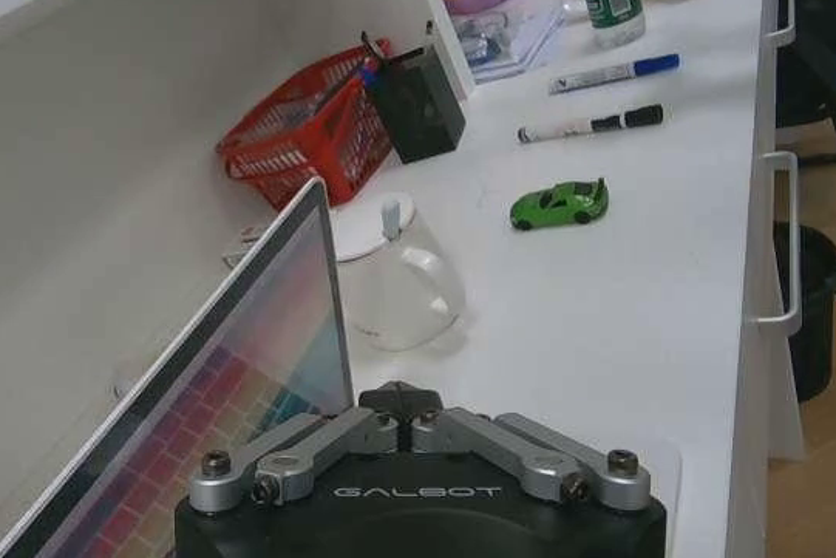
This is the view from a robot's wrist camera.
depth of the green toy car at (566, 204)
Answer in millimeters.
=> 487 millimeters
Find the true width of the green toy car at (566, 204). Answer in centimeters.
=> 3 centimeters
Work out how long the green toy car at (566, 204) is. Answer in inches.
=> 3 inches
